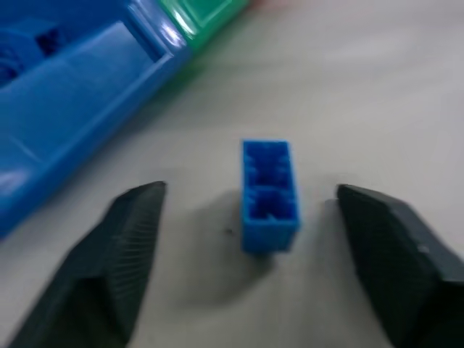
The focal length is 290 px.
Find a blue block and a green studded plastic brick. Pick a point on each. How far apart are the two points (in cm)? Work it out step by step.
Blue block: at (270, 199), depth ≈ 8.9 cm
Green studded plastic brick: at (199, 18), depth ≈ 12.9 cm
Difference in the image plane ≈ 8.4 cm
Depth difference = 12.9 - 8.9 = 4.0 cm
Distance = √(difference in the image plane² + depth difference²) = √(8.4² + 4.0²) = 9.3 cm
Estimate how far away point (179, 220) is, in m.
0.105
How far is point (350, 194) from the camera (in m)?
0.096
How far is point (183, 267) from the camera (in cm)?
9.4
